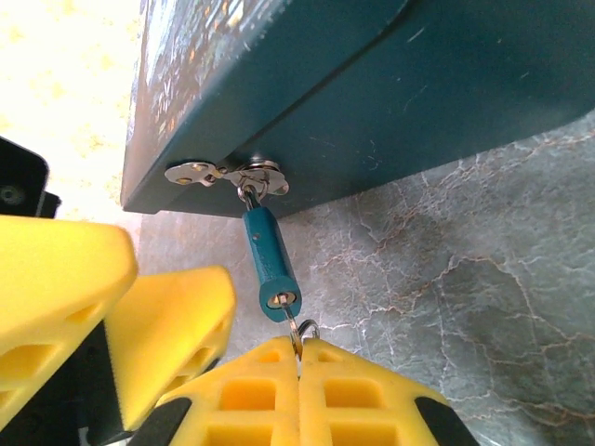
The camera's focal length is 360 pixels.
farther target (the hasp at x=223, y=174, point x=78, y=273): hasp at x=223, y=174
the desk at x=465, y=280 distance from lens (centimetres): 9.9
